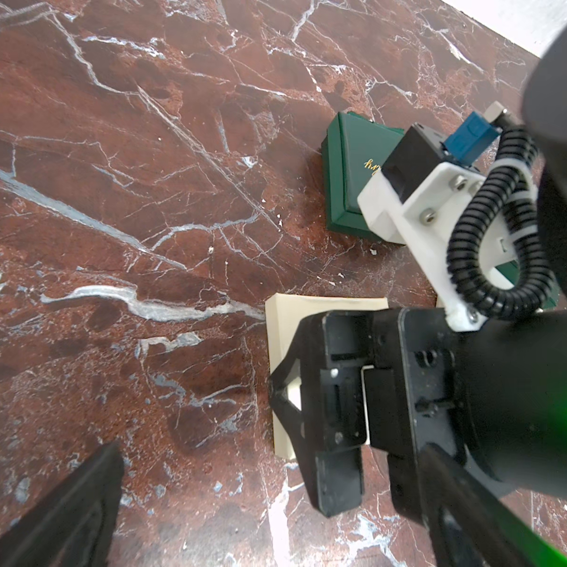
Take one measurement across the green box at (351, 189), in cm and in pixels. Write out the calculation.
True size: about 9.2 cm
Edges: (343, 232), (366, 119)
Size in pixels = sqrt((366 - 343)^2 + (232 - 119)^2) = 115 px
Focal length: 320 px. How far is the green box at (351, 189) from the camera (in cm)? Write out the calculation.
Distance from the camera = focal length * true size / size in pixels = 320 * 9.2 / 115 = 25.6 cm
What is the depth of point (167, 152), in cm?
22.4
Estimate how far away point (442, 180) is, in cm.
13.6
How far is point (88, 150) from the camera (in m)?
0.20
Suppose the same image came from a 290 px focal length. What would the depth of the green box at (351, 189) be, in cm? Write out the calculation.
Distance from the camera = focal length * true size / size in pixels = 290 * 9.2 / 115 = 23.2 cm
